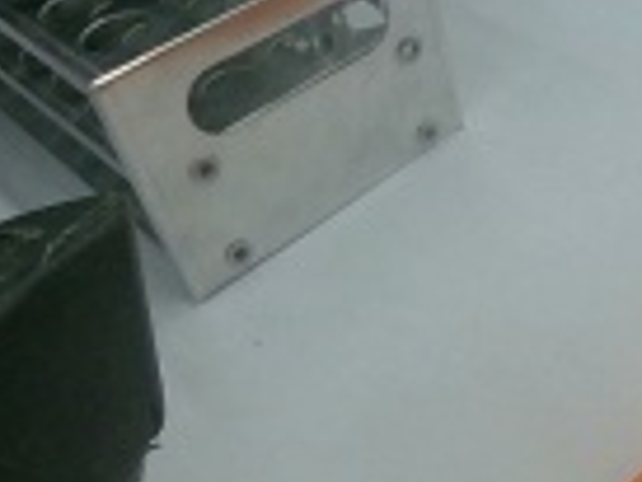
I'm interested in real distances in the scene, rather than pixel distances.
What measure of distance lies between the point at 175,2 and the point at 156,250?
0.078 meters

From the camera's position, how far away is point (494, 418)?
0.244 meters

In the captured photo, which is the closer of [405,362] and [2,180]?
[405,362]

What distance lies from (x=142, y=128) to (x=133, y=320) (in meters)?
0.187

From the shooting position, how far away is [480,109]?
1.107ft

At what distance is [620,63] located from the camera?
0.337 m

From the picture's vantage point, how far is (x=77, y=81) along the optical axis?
0.265 metres

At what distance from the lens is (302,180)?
303 mm

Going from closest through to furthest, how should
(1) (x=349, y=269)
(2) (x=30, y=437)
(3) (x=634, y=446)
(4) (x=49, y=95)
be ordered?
(2) (x=30, y=437) → (3) (x=634, y=446) → (1) (x=349, y=269) → (4) (x=49, y=95)

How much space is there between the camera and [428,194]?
312 mm

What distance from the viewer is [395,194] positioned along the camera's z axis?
31.6 cm

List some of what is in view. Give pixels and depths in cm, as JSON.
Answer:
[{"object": "metal rack", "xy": [274, 72], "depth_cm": 29.2}]

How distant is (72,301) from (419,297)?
0.205m

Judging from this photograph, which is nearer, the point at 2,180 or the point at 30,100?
the point at 30,100

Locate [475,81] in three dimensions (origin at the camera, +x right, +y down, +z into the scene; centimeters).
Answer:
(5.3, -5.5, 35.0)

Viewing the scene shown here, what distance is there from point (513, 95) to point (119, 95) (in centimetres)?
13.4

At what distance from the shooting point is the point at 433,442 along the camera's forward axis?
0.244 m

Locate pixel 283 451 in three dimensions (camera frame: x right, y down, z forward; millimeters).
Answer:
(-8, 51, 256)
